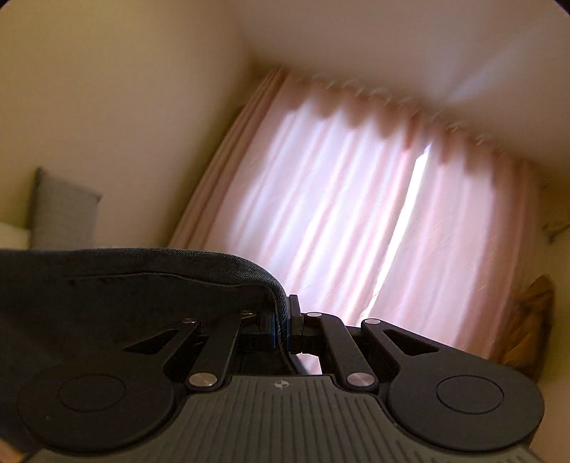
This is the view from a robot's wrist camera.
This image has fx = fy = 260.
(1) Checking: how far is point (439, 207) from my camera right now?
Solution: About 1.62 m.
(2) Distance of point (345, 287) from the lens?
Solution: About 1.65 m.
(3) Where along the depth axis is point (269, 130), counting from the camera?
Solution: About 1.89 m.
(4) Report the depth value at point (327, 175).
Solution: About 1.77 m.
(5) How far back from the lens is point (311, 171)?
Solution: About 1.79 m.
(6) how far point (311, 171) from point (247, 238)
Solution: About 0.64 m.
